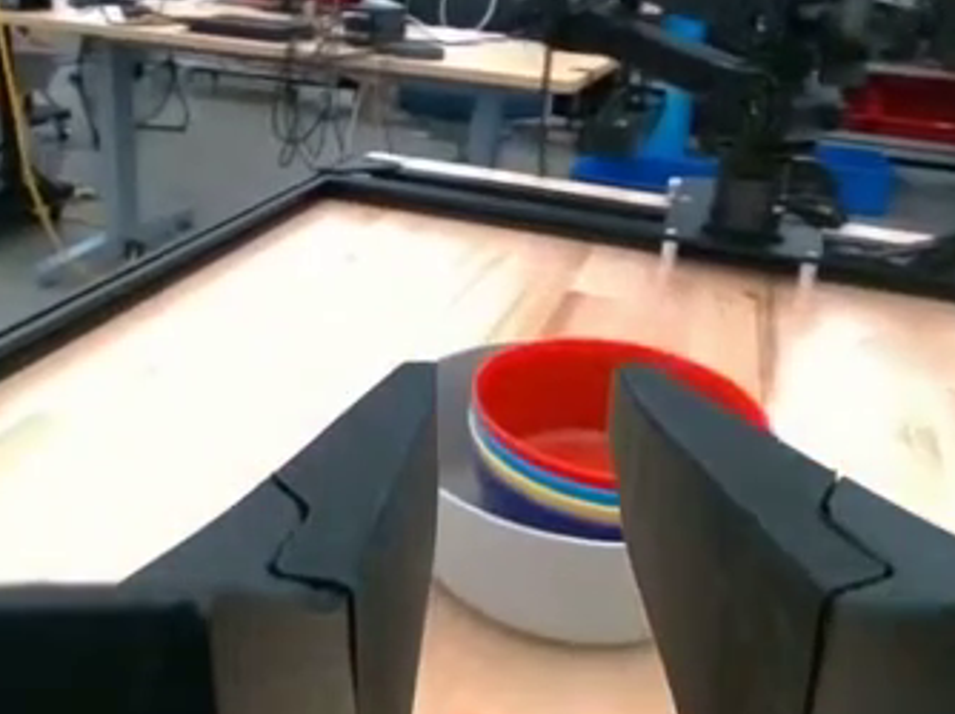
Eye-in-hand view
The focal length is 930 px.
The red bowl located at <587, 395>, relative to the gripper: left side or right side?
right
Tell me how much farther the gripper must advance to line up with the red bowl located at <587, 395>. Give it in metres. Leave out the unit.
0.269
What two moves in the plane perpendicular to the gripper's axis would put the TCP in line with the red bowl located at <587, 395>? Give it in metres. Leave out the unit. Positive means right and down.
[0.052, 0.145]
